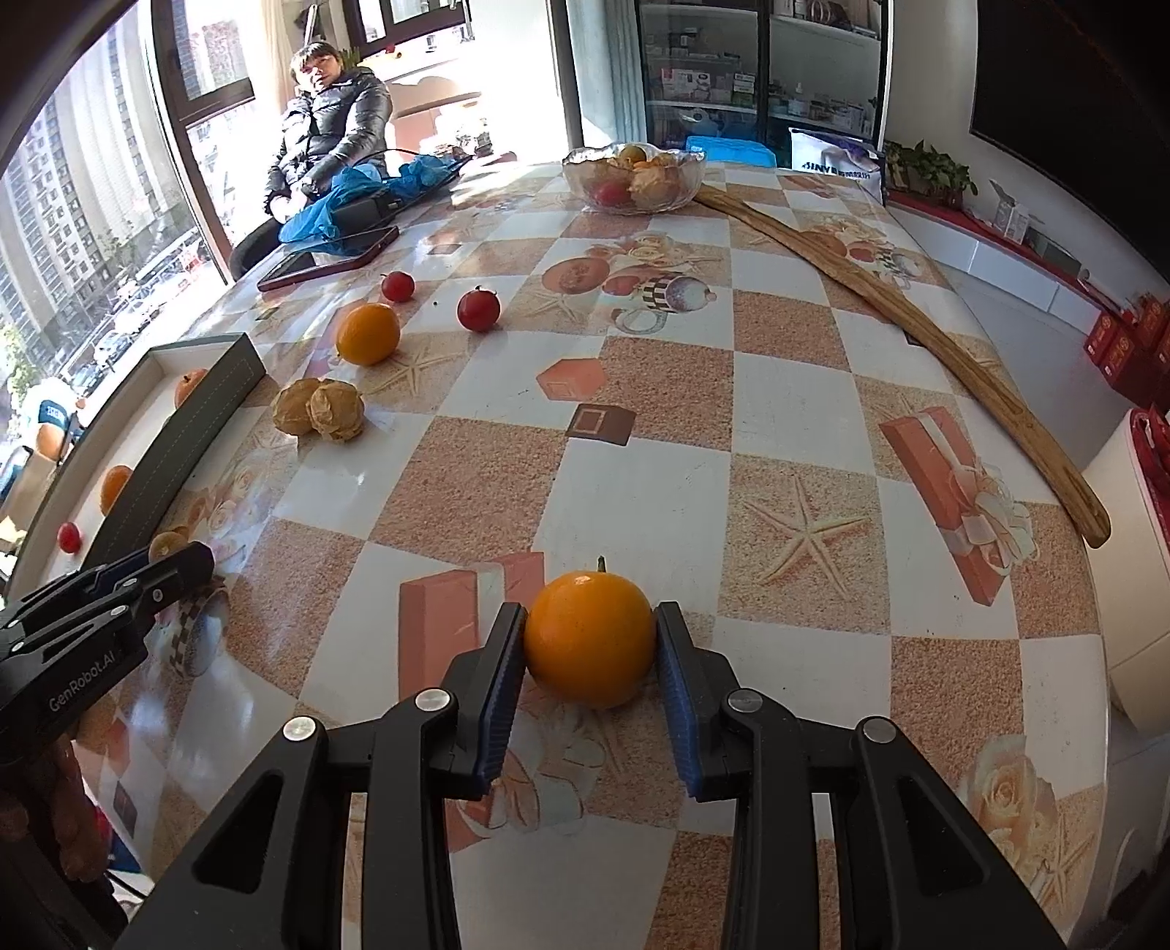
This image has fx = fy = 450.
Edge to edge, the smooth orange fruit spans 3.3 cm.
